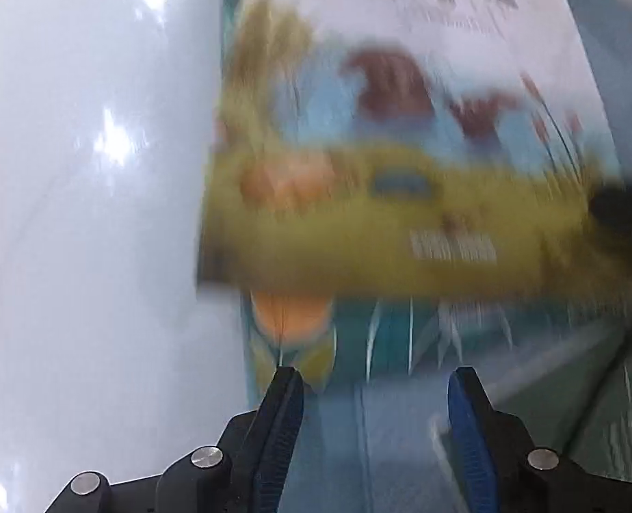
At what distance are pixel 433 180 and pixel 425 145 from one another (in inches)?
0.54

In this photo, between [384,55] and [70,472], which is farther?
[384,55]

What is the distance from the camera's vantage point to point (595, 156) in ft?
0.50

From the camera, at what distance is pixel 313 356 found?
0.426 feet

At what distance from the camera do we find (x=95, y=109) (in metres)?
0.15

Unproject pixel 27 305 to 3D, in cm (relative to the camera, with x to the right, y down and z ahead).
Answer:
(-10.9, 1.7, 12.9)

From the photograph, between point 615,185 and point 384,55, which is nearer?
point 615,185

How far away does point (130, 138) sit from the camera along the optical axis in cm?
14.6

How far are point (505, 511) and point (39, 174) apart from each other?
18.1 centimetres

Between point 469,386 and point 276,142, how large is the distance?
96mm

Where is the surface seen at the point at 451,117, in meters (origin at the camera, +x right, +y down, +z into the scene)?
(0.050, -0.053, 0.147)

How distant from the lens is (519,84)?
0.507 feet

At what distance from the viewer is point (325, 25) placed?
148mm

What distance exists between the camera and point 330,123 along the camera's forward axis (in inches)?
5.52

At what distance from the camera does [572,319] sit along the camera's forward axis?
142mm

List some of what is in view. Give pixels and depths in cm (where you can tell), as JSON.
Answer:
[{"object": "teal book", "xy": [410, 341], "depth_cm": 13.4}, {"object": "glossy white table", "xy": [0, 156]}]

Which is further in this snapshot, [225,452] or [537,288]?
[537,288]

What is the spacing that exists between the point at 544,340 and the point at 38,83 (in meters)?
0.24
